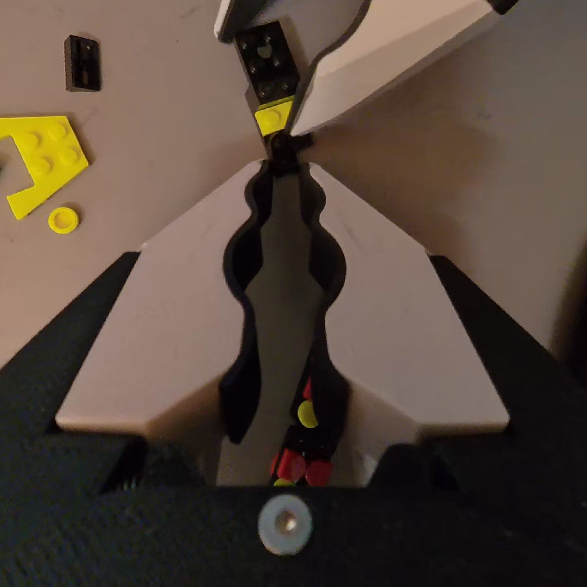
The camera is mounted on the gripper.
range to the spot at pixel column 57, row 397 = 71 mm.
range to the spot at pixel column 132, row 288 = 88 mm.
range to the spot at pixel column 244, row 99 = 145 mm.
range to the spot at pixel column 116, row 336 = 79 mm.
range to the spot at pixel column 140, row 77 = 136 mm.
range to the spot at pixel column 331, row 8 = 149 mm.
